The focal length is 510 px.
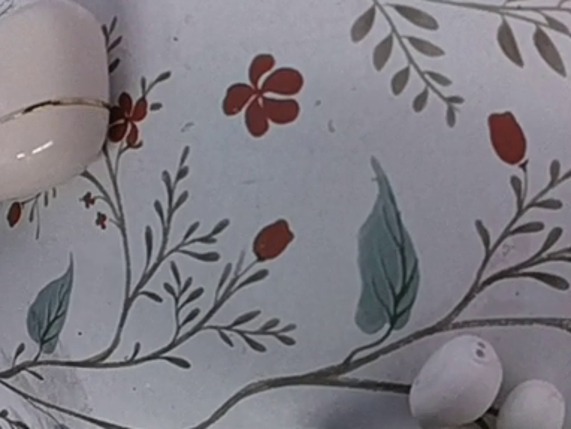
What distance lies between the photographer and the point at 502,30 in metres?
0.082

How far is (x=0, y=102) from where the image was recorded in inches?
3.95

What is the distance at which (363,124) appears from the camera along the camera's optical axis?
0.093 m

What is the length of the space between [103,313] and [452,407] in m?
0.086

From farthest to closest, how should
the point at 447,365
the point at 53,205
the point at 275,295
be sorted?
the point at 53,205, the point at 275,295, the point at 447,365

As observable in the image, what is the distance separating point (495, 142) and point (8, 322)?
0.464ft

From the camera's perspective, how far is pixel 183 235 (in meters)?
0.110

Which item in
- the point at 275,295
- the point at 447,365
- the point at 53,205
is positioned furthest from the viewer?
the point at 53,205

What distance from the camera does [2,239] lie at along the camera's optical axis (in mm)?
138

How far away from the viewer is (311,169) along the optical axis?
0.098m

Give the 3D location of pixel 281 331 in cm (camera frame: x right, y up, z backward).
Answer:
(-0.1, -2.4, -10.2)

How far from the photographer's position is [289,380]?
10.2 centimetres

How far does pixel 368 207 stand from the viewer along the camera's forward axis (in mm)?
94

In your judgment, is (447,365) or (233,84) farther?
(233,84)

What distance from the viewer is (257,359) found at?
105mm

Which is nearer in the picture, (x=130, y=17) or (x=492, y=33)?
(x=492, y=33)

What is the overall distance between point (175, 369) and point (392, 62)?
0.082 m

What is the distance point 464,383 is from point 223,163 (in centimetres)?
6.4

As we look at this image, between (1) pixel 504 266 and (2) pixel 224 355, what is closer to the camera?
(1) pixel 504 266

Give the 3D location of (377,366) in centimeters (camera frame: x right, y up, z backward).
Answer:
(1.8, -2.9, -9.4)

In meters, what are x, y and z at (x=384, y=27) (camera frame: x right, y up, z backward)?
(0.018, 0.035, -0.091)

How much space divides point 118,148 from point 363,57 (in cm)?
6.1

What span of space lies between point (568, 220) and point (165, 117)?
85 millimetres
